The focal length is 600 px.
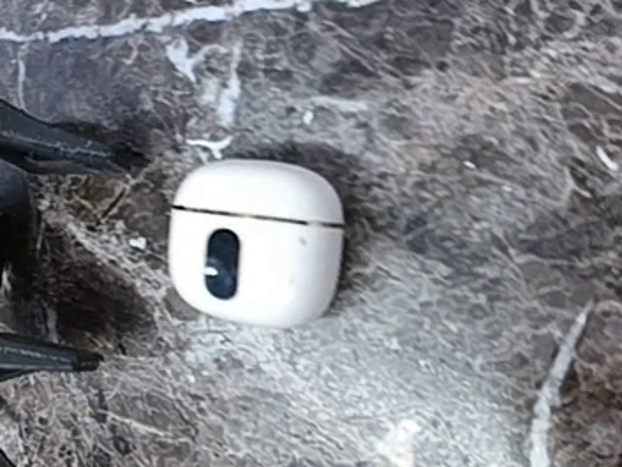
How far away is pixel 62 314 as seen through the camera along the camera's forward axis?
0.233 m

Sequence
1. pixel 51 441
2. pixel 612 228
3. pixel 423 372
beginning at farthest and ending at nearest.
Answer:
pixel 51 441, pixel 423 372, pixel 612 228

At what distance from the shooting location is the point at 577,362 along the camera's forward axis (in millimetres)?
134

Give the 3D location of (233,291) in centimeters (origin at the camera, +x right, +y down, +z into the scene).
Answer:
(-2.0, 1.5, 15.7)

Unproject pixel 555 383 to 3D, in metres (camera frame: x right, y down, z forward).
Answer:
(0.059, 0.037, 0.136)

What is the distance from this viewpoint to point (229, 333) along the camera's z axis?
0.187m

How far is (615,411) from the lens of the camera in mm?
128

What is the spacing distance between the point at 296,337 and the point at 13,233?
157 mm

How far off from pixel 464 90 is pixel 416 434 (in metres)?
0.092

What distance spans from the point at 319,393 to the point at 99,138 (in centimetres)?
12.9

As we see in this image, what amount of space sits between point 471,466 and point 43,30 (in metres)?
0.249

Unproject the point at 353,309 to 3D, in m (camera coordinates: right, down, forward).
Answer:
(0.012, 0.021, 0.165)

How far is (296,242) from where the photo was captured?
0.150 m

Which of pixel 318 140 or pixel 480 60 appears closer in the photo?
pixel 480 60

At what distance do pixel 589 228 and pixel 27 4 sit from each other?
26.8 centimetres

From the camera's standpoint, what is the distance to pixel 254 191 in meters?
0.157

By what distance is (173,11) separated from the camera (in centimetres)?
20.6

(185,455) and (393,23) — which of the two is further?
(185,455)

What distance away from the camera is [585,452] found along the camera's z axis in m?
0.131

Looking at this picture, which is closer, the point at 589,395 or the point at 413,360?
the point at 589,395

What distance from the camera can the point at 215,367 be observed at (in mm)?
190

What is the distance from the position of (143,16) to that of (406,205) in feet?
0.424

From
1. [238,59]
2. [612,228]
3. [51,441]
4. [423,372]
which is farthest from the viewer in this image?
[51,441]
